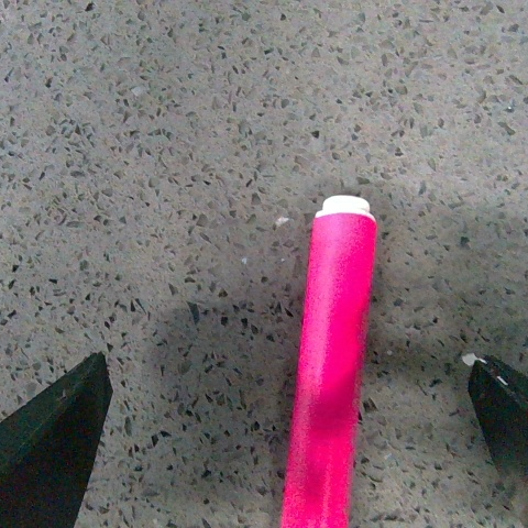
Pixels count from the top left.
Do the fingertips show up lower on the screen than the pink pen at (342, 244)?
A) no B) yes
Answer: B) yes
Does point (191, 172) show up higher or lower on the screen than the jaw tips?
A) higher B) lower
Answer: A) higher
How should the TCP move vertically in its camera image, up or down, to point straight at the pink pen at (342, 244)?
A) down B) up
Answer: B) up
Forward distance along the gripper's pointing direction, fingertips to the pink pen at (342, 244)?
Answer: 1.4 centimeters
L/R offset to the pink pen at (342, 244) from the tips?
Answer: right 1.4 centimeters
